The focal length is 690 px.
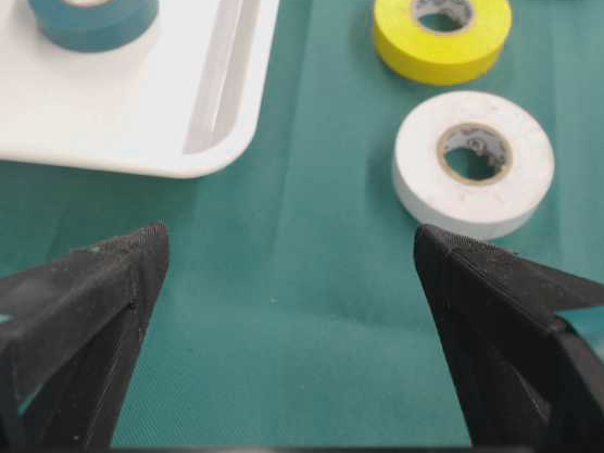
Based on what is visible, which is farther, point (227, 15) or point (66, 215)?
point (227, 15)

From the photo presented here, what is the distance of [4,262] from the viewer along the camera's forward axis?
1.091ft

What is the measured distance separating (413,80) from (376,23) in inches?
1.49

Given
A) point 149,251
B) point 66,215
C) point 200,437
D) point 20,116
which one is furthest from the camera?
point 20,116

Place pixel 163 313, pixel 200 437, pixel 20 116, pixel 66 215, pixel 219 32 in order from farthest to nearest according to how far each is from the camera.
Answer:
pixel 219 32 > pixel 20 116 > pixel 66 215 > pixel 163 313 > pixel 200 437

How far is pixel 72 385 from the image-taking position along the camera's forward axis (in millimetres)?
133

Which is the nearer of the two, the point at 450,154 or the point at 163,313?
the point at 163,313

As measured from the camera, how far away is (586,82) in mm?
387

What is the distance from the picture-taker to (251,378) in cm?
30.7

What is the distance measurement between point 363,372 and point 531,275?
0.651 ft

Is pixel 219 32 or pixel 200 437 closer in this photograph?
pixel 200 437

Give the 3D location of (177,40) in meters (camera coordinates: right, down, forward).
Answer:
(-0.071, -0.107, 0.396)

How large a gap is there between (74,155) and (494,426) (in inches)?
9.40

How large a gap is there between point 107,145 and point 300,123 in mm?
104

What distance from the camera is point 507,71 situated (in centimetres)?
39.0

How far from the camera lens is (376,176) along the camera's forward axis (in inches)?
14.08

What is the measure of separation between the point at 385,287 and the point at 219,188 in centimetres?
9.8

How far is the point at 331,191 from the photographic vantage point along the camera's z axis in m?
0.353

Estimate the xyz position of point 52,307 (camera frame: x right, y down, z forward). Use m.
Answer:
(-0.038, 0.013, 0.106)

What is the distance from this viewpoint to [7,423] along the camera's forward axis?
0.093 metres

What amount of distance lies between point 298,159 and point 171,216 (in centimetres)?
7.3

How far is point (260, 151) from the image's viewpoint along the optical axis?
36.4 centimetres

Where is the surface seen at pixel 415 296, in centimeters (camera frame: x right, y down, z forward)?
(5.4, 3.3, 32.7)
